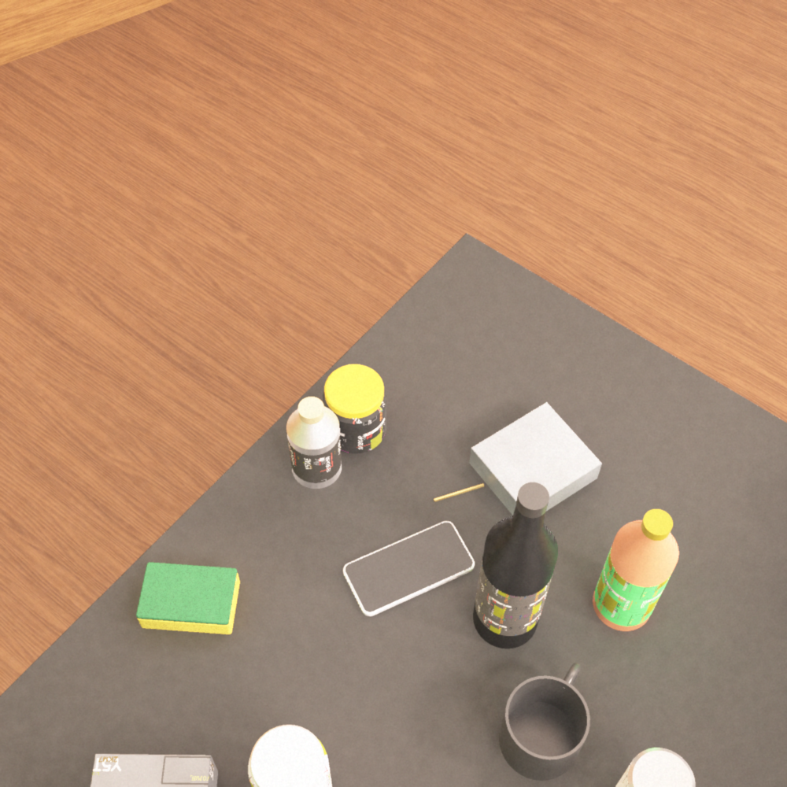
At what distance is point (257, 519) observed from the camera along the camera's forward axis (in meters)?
1.404

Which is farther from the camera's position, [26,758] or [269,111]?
[269,111]

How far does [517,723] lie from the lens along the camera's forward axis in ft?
4.144

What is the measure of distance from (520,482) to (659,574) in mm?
240

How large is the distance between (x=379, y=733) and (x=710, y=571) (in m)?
0.441

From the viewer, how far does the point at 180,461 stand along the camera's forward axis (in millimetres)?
2438

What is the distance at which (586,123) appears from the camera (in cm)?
300.9

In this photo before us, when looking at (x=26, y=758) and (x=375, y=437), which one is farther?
(x=375, y=437)

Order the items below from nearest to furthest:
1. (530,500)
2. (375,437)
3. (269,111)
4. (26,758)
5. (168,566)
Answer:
(530,500) → (26,758) → (168,566) → (375,437) → (269,111)

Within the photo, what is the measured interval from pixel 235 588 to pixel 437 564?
240mm

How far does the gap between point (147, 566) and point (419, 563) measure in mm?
319

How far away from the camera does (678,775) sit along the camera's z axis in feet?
3.666

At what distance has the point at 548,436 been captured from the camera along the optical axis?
142.6cm

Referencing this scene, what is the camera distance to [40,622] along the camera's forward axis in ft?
7.341

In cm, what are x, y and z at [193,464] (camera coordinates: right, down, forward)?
(-42.6, 15.2, 243.4)

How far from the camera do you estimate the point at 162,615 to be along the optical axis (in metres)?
1.298

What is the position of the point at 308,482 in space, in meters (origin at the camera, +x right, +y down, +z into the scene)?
(-0.106, 0.111, 1.417)
